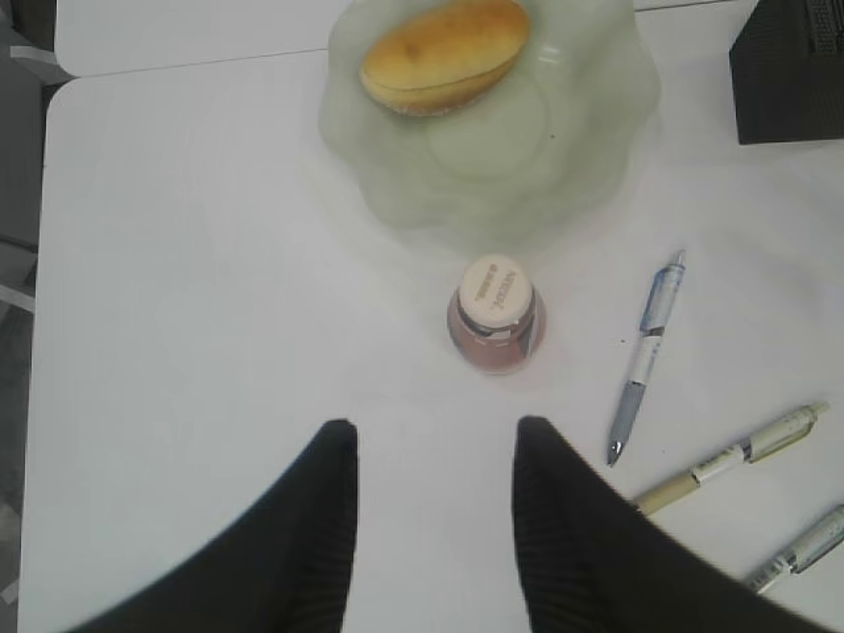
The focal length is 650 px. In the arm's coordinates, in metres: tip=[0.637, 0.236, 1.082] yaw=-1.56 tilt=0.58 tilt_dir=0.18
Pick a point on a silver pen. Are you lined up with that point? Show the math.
Silver pen: pixel (669, 277)
Going straight down, the gripper lands at: (480, 438)
Offset right in the image: about 0.124 m
Offset up in the image: about 0.104 m
Image right, in the arm's axes = (cos(yaw), sin(yaw)) = (cos(-1.56), sin(-1.56)) = (0.011, -1.000)
Image up, in the arm's axes = (-sin(yaw), cos(yaw)) = (1.000, 0.011)
Move = offset right * image right + offset up * image up = 0.124 * (0.011, -1.000) + 0.104 * (1.000, 0.011) = (0.105, -0.123) m
Goal = tip + move = (0.637, 0.236) + (0.105, -0.123) = (0.742, 0.113) m
Distance to move = sqrt(0.105^2 + (-0.123)^2) = 0.162 m
Lined up (within 0.02 m)? 0.162 >= 0.02, so no
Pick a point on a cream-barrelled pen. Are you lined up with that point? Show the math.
Cream-barrelled pen: pixel (793, 427)
Going straight down, the gripper lands at: (480, 438)
Offset right in the image: about 0.191 m
Offset up in the image: about 0.008 m
Image right, in the arm's axes = (cos(yaw), sin(yaw)) = (cos(-1.56), sin(-1.56)) = (0.011, -1.000)
Image up, in the arm's axes = (-sin(yaw), cos(yaw)) = (1.000, 0.011)
Move = offset right * image right + offset up * image up = 0.191 * (0.011, -1.000) + 0.008 * (1.000, 0.011) = (0.010, -0.191) m
Goal = tip + move = (0.637, 0.236) + (0.010, -0.191) = (0.647, 0.045) m
Distance to move = sqrt(0.010^2 + (-0.191)^2) = 0.191 m
Lined up (within 0.02 m)? 0.191 >= 0.02, so no
